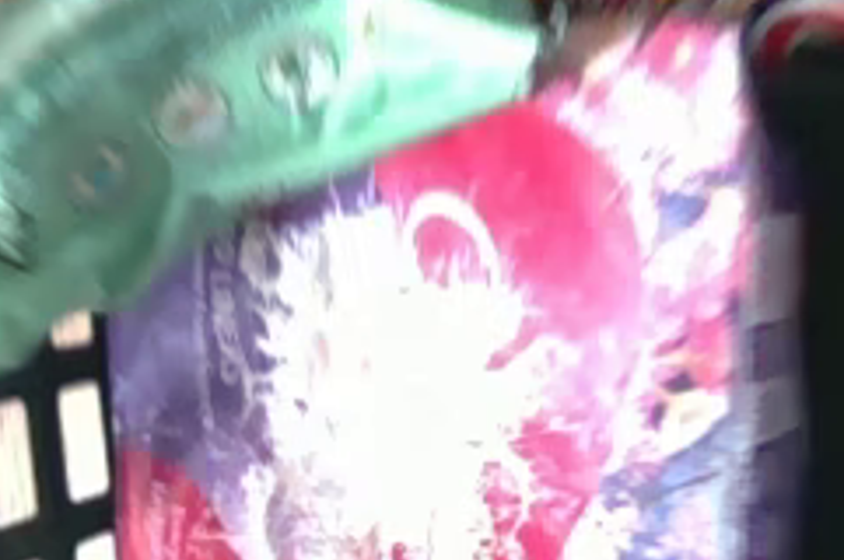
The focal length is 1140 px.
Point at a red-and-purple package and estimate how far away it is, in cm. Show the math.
Position in the image: (439, 372)
Edges: (114, 341), (760, 426)
Size in pixels = √((760 - 114)² + (426 - 341)²) = 652 px
Actual size ≈ 11.6 cm
Distance from the camera = focal length × actual size / size in pixels = 1140 × 11.6 / 652 = 20.3 cm
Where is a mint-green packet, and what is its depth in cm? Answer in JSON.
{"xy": [285, 22], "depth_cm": 18.2}
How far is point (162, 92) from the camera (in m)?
0.185
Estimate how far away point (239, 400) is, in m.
0.208
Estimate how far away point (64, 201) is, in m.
0.182
